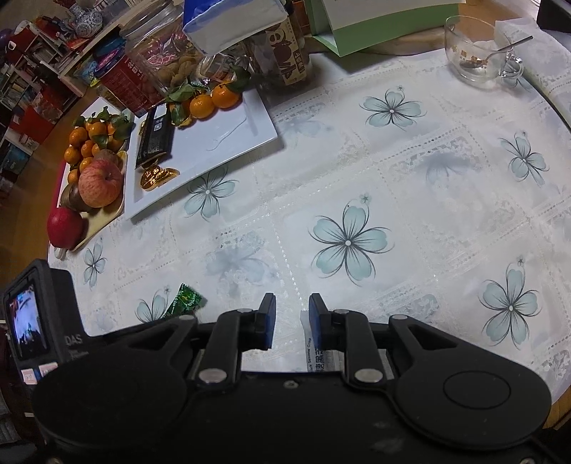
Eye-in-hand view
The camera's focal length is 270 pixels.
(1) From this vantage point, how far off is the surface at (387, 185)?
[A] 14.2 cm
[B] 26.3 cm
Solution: B
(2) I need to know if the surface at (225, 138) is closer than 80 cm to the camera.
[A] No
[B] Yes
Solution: B
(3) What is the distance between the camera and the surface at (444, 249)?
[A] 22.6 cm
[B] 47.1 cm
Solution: A
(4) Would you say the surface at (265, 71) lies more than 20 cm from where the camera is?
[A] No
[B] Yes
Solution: B
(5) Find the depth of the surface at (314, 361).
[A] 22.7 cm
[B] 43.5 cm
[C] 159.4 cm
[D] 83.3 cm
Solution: A
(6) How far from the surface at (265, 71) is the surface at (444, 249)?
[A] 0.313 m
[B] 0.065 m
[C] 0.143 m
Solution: A
